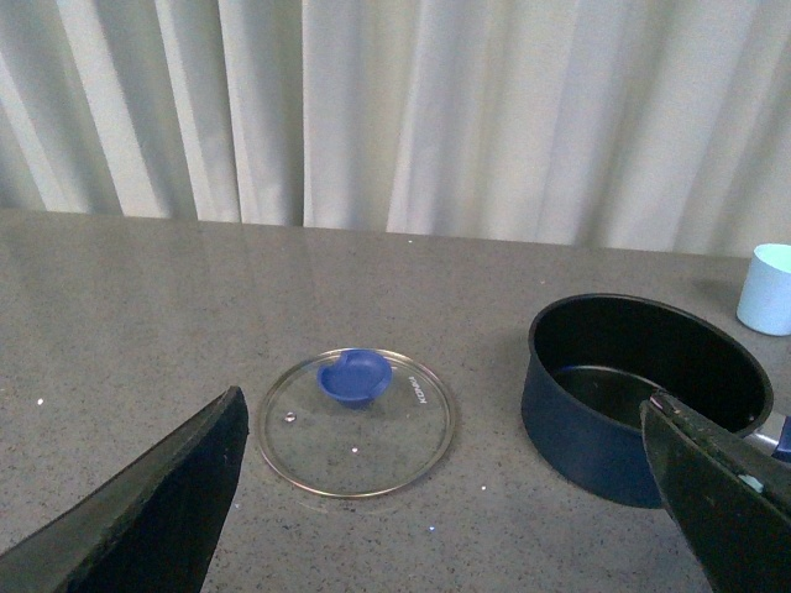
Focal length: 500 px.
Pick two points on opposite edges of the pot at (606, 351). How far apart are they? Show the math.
Physical span ≈ 17.6 cm
Edge pixels: (529, 436), (744, 349)
Span in pixels = sqrt((744 - 529)^2 + (436 - 349)^2) = 232 px
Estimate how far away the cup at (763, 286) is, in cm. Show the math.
Physical span ≈ 9.8 cm
Edge pixels: (763, 245), (763, 332)
Span in pixels = 332 - 245 = 87 px
Depth = focal length * physical span / span in pixels = 500 * 9.8 / 87 = 56.3 cm
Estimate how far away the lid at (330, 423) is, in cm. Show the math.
Physical span ≈ 16.7 cm
Edge pixels: (256, 423), (454, 423)
Span in pixels = 454 - 256 = 198 px
Depth = focal length * physical span / span in pixels = 500 * 16.7 / 198 = 42.2 cm
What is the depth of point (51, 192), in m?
0.78
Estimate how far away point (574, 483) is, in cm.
37.1
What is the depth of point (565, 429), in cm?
35.0
